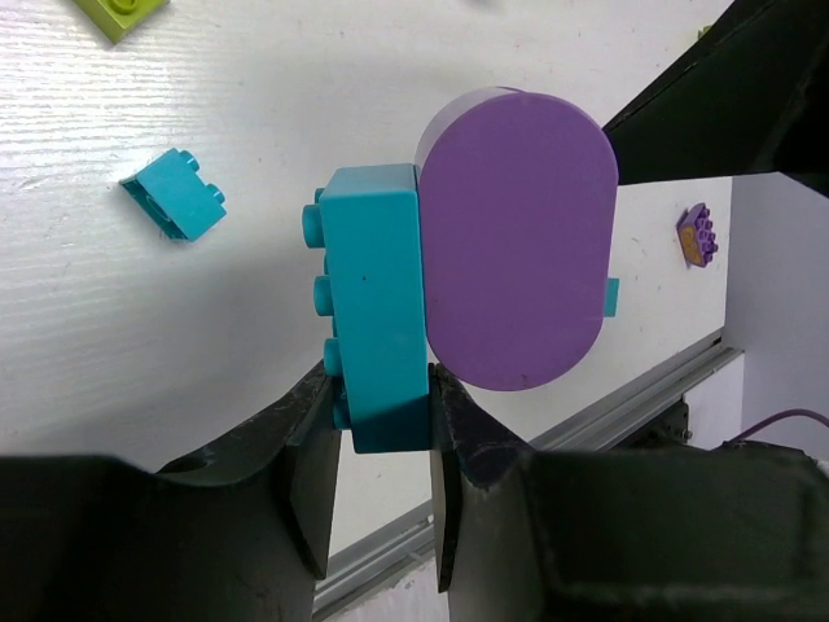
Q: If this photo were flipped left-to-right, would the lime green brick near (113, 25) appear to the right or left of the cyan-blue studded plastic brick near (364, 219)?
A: right
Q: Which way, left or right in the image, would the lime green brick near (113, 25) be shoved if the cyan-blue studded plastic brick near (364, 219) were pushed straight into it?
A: left
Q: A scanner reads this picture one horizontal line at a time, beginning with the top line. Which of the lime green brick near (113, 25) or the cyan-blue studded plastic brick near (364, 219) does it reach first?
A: the lime green brick
